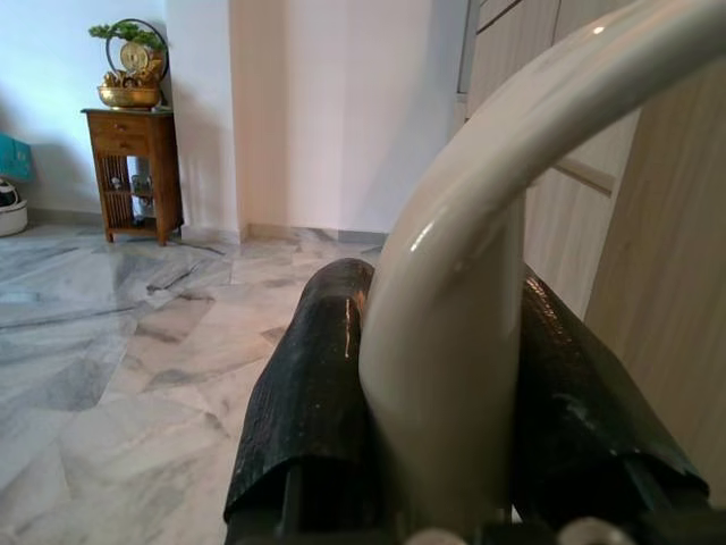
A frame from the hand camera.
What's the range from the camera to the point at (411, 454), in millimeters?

59 mm.

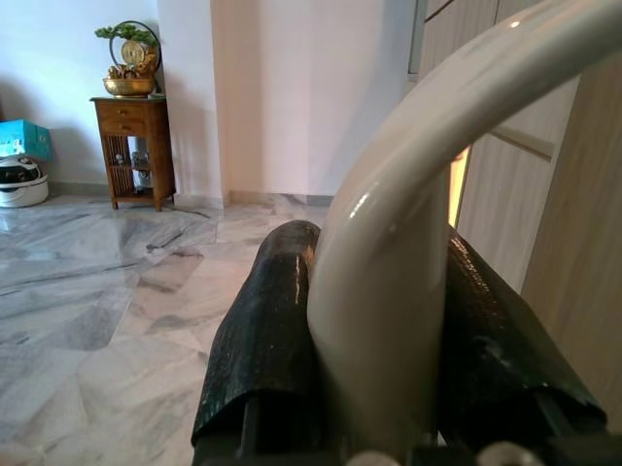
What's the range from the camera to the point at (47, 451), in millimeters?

879 mm.

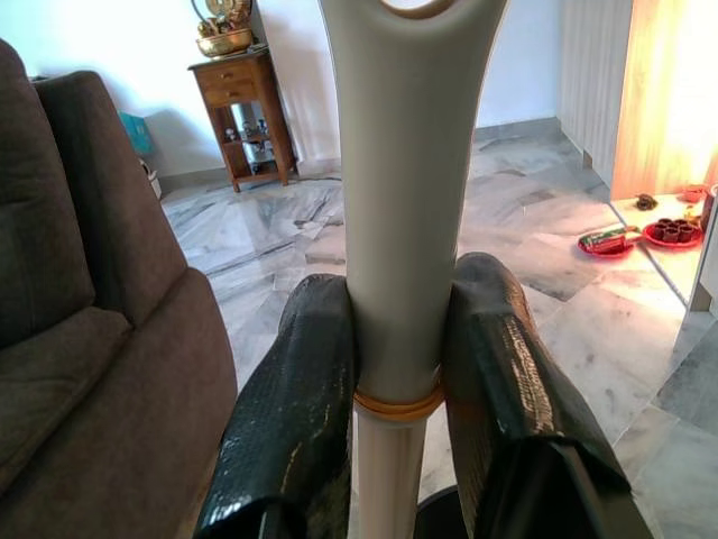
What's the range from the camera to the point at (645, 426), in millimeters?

865 mm.

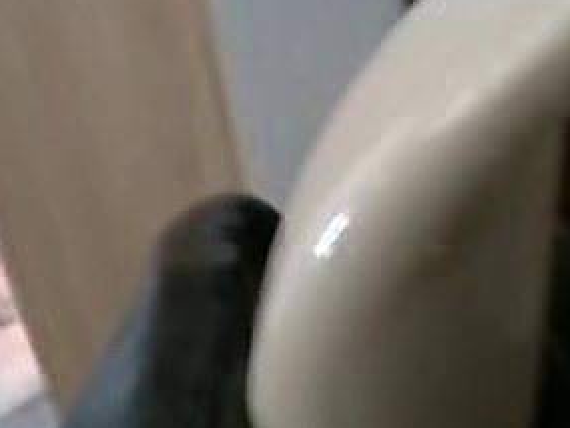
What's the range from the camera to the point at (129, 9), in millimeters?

967 mm.

